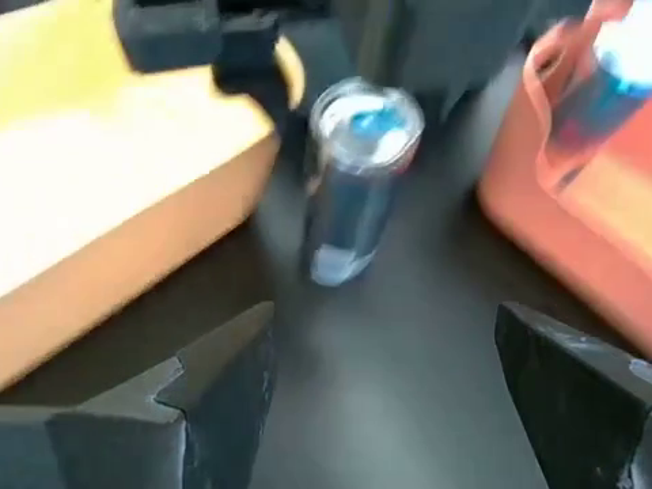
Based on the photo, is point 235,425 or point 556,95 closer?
point 235,425

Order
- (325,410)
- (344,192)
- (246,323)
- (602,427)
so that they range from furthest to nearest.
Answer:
(325,410), (344,192), (246,323), (602,427)

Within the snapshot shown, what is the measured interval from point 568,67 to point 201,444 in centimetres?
36.0

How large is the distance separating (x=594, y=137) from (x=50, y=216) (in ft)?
1.229

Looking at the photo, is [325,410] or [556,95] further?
[556,95]

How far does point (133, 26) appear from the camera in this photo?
0.144m

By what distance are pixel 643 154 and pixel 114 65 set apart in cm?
45.7

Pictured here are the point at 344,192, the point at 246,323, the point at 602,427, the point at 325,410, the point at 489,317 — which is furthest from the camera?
the point at 489,317

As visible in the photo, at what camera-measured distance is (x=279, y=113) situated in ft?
0.641

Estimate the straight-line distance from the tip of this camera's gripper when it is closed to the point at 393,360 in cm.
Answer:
19.7

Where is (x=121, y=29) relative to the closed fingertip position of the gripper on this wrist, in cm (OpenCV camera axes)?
(-8.1, -8.8, 3.6)

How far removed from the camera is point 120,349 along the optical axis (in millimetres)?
274

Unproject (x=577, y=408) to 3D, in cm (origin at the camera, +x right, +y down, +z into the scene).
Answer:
(4.3, 2.8, 7.3)

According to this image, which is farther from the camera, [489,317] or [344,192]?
[489,317]

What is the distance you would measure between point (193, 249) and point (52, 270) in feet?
0.294

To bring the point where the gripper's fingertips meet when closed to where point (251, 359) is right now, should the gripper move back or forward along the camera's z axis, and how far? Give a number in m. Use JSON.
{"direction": "back", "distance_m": 0.025}

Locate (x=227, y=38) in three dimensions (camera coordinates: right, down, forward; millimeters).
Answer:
(-35, -73, 160)

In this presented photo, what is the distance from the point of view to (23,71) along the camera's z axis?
12.12 inches

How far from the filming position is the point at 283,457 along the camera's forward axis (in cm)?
25.6

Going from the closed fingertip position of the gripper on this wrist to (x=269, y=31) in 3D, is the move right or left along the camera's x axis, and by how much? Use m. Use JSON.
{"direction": "left", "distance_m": 0.036}

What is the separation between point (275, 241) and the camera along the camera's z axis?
0.328 metres

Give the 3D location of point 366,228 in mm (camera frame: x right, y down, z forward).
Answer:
(23, -9, 255)

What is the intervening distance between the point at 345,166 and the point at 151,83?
23.2 centimetres

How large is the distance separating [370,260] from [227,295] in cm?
9.9

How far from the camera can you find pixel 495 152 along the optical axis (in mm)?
327

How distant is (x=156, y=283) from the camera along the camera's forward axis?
0.299 metres

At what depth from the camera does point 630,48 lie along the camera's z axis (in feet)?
0.917
